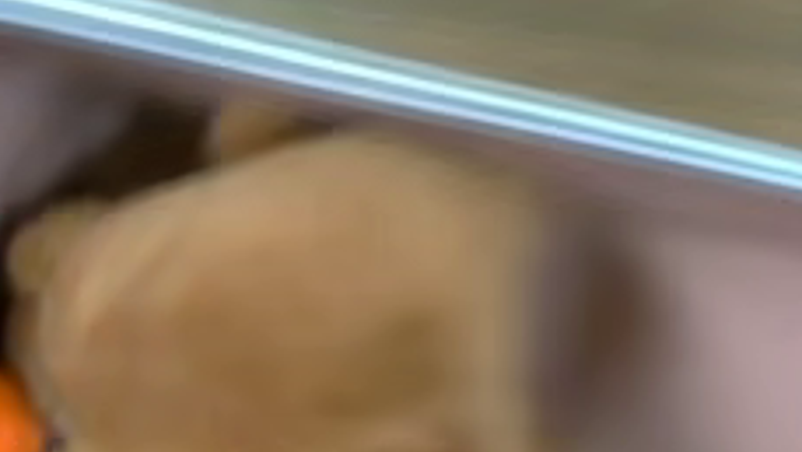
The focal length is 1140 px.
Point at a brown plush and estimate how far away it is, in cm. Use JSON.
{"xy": [271, 324], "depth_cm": 18.4}
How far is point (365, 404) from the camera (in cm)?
17.8
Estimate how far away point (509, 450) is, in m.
0.20
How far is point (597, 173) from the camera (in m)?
0.21
